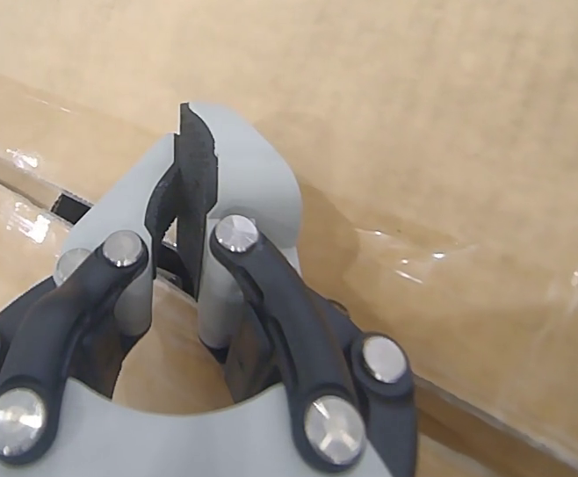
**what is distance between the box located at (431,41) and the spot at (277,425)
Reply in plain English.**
Straight-line distance, the box located at (431,41) to the spot at (277,425): 11 cm.

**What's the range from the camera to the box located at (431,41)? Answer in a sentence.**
The camera is separated from the box located at (431,41) by 12 cm.

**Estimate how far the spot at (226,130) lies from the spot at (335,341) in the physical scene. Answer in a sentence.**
The segment joining the spot at (335,341) and the spot at (226,130) has a length of 5 cm.

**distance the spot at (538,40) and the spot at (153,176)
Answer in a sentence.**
From the spot at (538,40) to the spot at (153,176) it is 11 cm.

